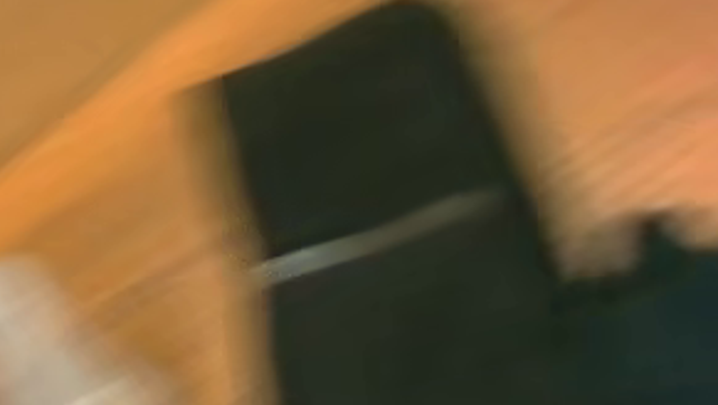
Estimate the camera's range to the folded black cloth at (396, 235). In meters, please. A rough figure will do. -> approximately 0.38 m
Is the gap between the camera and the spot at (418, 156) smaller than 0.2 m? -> no
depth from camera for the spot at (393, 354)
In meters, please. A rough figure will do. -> approximately 0.37 m
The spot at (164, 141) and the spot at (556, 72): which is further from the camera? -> the spot at (164, 141)
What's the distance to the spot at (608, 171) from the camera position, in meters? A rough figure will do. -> approximately 0.41 m
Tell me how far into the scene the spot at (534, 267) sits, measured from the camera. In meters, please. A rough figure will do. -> approximately 0.36 m
